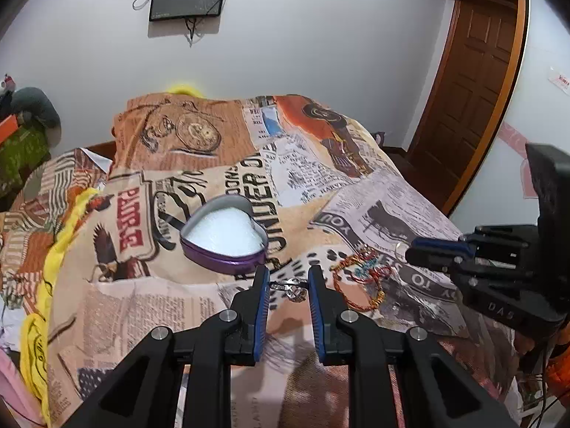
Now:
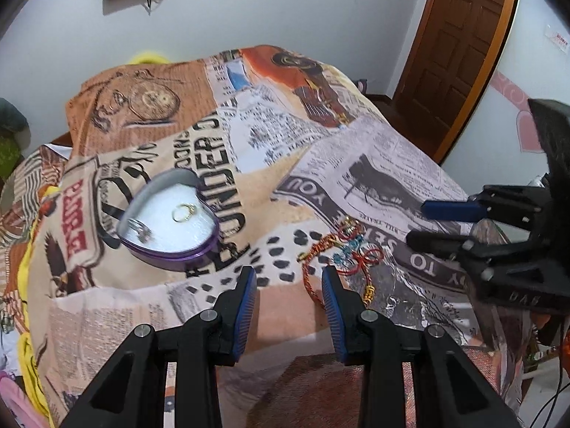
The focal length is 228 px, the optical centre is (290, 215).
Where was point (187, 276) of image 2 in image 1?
[236, 279]
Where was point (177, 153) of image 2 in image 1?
[228, 183]
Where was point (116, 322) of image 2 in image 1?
[169, 307]
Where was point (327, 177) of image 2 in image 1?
[351, 215]
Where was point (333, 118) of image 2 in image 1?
[355, 169]
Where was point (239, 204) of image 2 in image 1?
[280, 230]
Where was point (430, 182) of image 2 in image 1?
[432, 225]
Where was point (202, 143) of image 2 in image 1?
[249, 178]
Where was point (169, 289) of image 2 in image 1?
[219, 288]
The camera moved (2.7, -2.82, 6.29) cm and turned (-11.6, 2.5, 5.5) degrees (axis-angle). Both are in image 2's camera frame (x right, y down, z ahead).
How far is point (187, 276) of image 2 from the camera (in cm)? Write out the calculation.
In image 1: (236, 279)
Lens distortion: too large to triangulate
Depth ≈ 18.6 cm
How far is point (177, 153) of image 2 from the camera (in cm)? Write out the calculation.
In image 1: (228, 183)
Lens distortion: too large to triangulate
Depth ≈ 26.4 cm
